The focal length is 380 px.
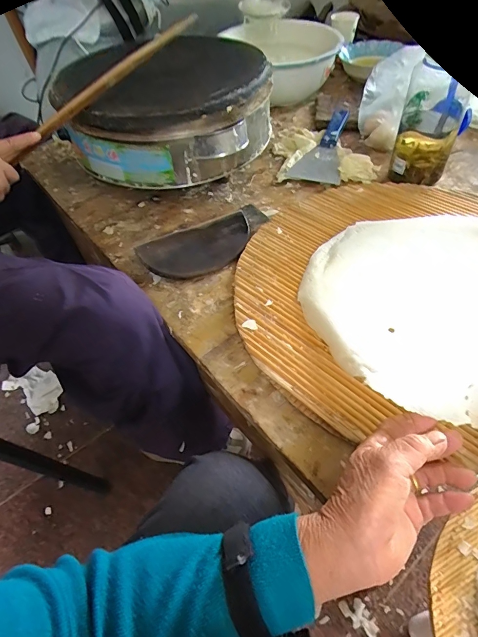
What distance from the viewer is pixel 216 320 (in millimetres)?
485

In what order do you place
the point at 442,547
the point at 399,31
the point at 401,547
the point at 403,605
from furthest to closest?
the point at 399,31, the point at 403,605, the point at 442,547, the point at 401,547

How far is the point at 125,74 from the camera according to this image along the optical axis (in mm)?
556

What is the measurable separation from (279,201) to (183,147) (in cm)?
17.9

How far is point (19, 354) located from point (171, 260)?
0.230 meters

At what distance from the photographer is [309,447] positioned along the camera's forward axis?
1.214ft

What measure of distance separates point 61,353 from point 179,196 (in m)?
0.361

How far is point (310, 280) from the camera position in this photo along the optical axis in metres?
0.483

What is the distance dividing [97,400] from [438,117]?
70.4cm

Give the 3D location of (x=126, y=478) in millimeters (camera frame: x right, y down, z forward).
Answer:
(-250, 356, 836)

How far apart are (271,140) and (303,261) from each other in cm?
37.6

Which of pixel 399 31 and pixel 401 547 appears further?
pixel 399 31

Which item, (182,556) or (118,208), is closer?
(182,556)

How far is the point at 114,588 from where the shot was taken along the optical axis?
26.9cm

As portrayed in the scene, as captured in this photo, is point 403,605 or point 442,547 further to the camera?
point 403,605

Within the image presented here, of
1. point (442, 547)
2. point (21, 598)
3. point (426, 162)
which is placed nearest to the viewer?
point (21, 598)

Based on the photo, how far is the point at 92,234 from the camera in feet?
2.023

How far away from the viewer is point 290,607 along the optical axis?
253 millimetres

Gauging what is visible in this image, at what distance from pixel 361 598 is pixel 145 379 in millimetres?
587

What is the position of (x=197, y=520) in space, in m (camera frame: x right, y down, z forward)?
(-0.036, 0.177, 0.329)

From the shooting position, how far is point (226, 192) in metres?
0.671

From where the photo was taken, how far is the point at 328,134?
0.714 meters

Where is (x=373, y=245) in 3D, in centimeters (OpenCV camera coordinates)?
(18.5, -10.1, 51.7)
